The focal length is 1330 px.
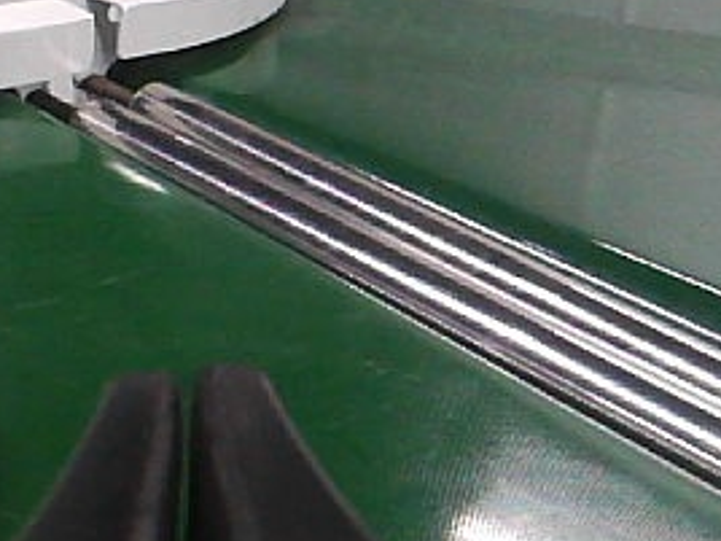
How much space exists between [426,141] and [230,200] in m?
0.14

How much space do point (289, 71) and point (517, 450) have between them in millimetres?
381

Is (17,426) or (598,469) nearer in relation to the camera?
(17,426)

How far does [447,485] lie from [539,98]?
0.41 meters

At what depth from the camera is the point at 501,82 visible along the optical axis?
822 mm

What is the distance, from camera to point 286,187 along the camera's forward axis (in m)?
0.63

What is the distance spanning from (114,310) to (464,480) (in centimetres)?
14.6

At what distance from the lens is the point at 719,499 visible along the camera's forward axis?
45.5cm

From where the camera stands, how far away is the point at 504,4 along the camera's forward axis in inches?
38.90

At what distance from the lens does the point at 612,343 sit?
0.54 m

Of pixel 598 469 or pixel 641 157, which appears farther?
pixel 641 157

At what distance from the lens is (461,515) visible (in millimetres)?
421

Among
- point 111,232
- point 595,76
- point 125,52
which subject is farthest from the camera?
point 595,76

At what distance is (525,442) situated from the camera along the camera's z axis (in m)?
0.46

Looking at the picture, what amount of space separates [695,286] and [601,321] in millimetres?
68

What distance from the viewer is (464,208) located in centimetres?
64.0

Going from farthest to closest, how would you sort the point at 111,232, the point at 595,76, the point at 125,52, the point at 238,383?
the point at 595,76 > the point at 125,52 > the point at 111,232 > the point at 238,383

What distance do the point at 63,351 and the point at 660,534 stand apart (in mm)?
202

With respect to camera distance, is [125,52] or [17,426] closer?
[17,426]

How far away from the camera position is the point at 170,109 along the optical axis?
0.70 metres

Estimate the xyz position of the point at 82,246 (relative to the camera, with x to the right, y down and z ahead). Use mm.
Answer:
(-113, -9, 539)

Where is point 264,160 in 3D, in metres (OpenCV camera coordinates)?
(-0.046, -0.054, 0.658)

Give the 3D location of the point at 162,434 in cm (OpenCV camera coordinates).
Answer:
(-1.5, 1.3, 10.5)
